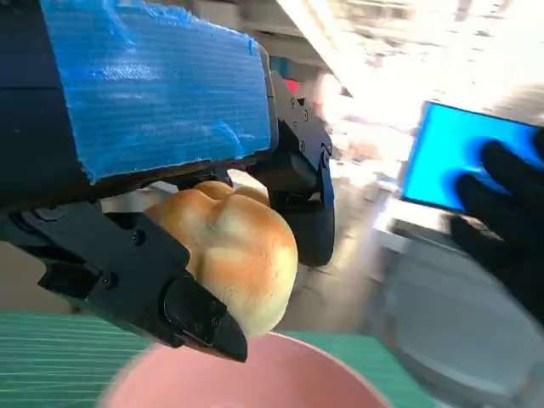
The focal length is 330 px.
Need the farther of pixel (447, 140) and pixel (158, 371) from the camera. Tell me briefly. My answer is pixel (447, 140).
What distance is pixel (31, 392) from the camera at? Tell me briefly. About 0.287 meters from the camera.
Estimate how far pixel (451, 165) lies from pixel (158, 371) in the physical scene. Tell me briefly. I get 1.246 meters.
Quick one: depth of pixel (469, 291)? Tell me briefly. Pixel (469, 291) sits about 0.958 meters away.
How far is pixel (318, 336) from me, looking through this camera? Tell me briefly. It's 0.491 meters away.
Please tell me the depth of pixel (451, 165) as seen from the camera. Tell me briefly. I'd say 1.204 meters.
